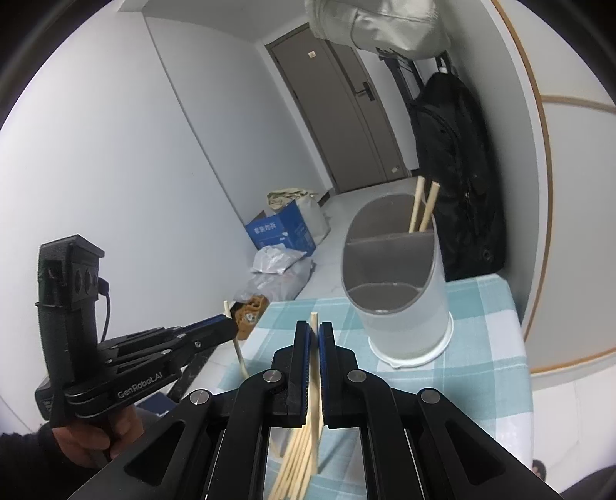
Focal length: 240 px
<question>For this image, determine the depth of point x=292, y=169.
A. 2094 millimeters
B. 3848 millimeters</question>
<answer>A.</answer>
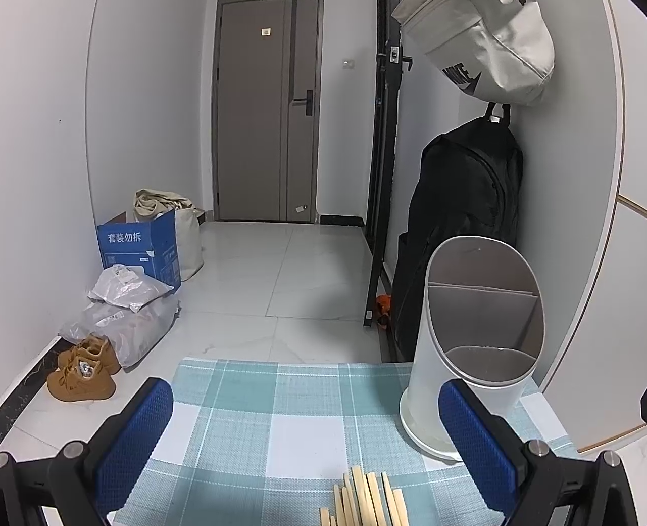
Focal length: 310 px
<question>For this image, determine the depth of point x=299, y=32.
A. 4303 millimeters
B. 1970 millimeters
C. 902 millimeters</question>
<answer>B.</answer>
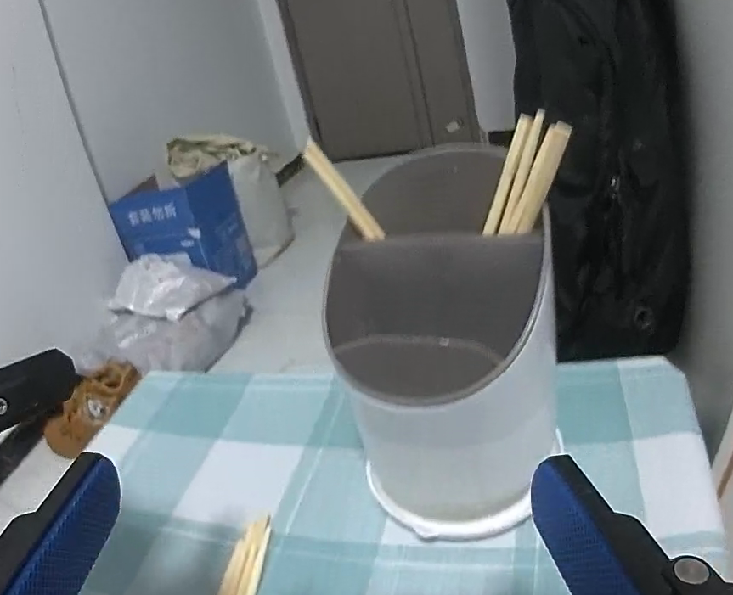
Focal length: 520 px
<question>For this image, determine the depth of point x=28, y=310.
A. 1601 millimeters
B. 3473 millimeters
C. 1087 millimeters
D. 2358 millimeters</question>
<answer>C.</answer>
